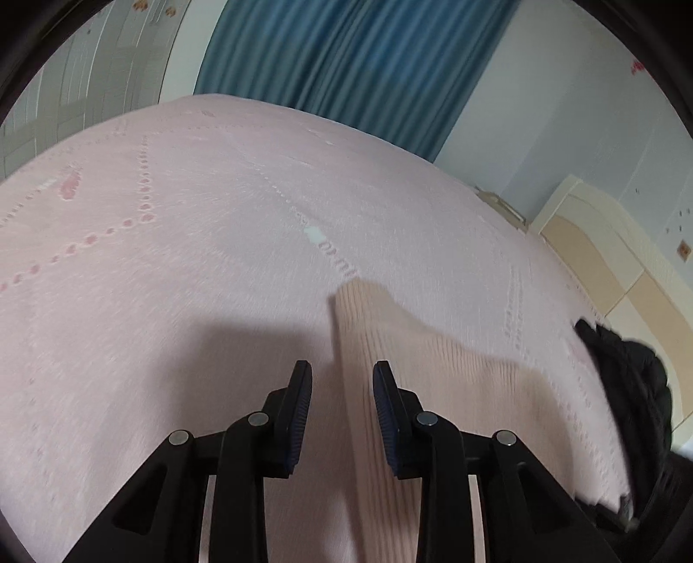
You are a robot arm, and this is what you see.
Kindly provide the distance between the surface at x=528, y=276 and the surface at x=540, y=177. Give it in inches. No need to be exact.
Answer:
65 inches
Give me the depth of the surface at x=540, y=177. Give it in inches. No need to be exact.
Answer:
59 inches
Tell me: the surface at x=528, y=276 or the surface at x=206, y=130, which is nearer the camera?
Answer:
the surface at x=206, y=130
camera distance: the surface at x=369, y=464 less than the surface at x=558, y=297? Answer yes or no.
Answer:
yes
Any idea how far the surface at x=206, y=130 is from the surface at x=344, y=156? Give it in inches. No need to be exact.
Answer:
14 inches
